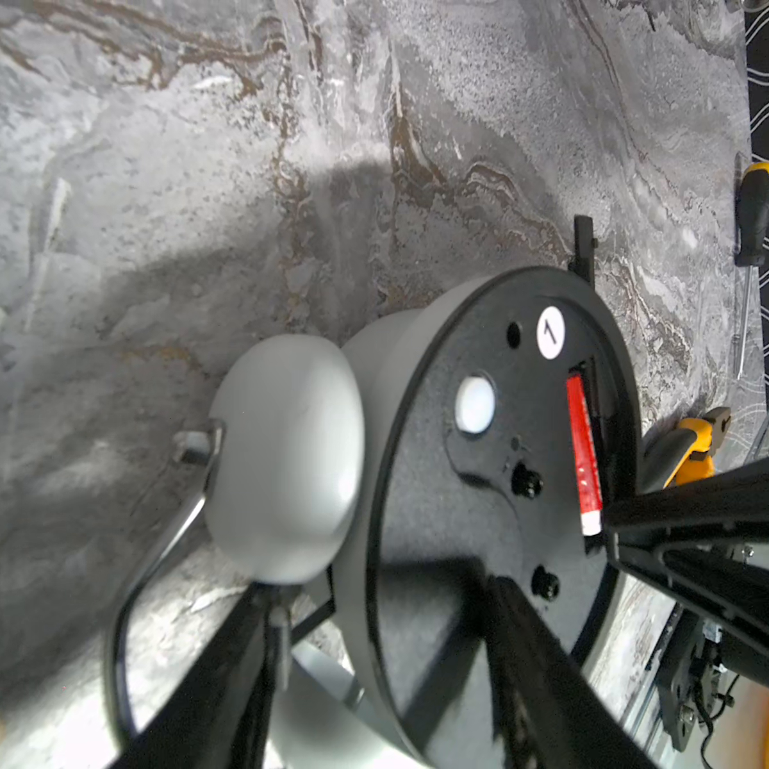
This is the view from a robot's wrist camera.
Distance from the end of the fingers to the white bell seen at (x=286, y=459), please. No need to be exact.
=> about 0.04m
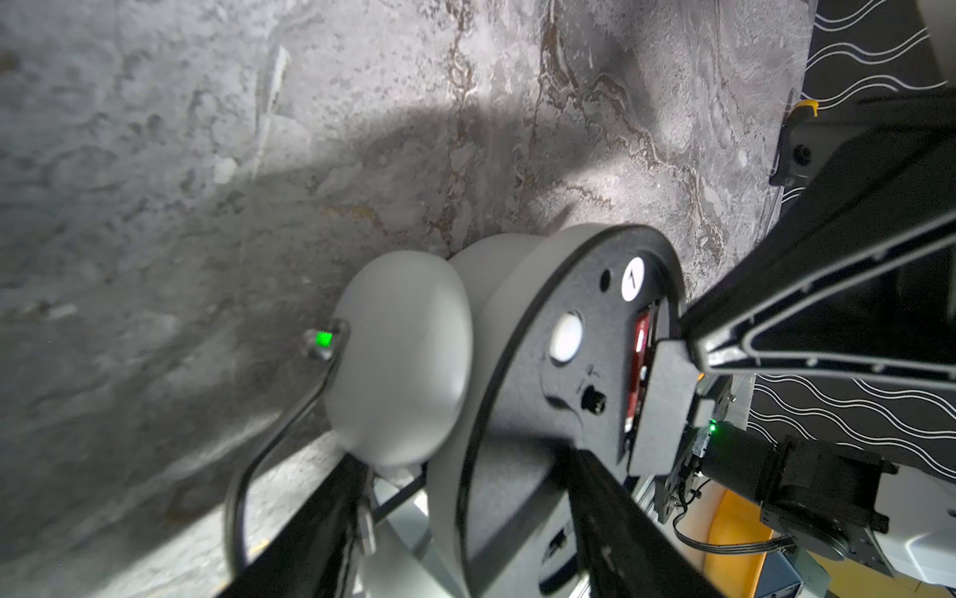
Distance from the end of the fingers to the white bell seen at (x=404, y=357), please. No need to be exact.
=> about 0.05m
